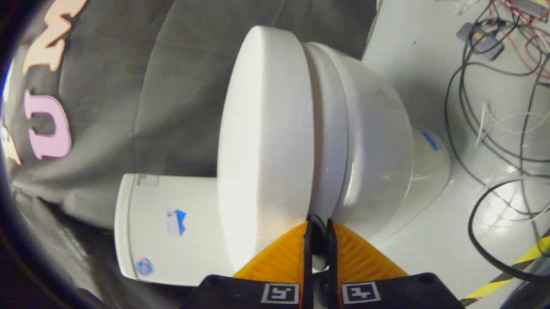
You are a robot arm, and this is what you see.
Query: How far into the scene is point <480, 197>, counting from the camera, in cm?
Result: 25.4 centimeters
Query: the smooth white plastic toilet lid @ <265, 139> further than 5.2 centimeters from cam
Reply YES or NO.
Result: YES
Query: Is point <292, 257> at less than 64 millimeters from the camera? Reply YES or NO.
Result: NO
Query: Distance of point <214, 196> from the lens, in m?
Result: 0.512 meters
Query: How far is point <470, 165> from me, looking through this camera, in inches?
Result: 11.4 inches
